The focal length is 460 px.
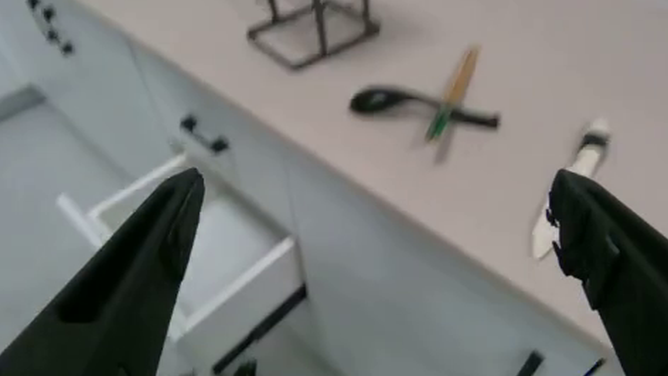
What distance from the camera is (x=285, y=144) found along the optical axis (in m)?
0.516

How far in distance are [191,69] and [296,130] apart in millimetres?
193

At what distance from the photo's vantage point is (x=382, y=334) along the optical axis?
680 millimetres

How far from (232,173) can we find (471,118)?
0.400 metres

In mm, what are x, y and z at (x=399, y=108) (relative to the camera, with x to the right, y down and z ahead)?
(76, -91, 530)

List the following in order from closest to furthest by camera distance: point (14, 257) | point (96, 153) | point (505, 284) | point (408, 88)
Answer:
point (505, 284) < point (408, 88) < point (14, 257) < point (96, 153)

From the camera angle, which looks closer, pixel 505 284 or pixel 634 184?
pixel 505 284

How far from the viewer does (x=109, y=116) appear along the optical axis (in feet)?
3.934

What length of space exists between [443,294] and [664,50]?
454mm

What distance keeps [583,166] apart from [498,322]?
17.4cm

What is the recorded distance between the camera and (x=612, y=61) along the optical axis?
58.0cm

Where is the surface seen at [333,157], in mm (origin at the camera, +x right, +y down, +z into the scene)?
(0, -31, 480)

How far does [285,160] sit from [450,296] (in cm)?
25.2

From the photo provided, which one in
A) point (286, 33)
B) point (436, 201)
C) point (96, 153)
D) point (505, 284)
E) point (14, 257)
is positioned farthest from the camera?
point (96, 153)

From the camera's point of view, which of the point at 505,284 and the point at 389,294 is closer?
the point at 505,284

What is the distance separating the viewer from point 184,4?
0.732m

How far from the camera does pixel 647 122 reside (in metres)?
0.498

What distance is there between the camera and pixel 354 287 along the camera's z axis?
648 mm

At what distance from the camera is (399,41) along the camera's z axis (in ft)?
2.067

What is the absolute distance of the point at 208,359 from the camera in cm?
72.4

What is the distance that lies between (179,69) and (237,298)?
1.118ft

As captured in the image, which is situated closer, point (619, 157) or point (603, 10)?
point (619, 157)

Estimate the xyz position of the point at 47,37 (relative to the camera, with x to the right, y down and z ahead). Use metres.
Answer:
(-0.710, -0.374, 1.171)
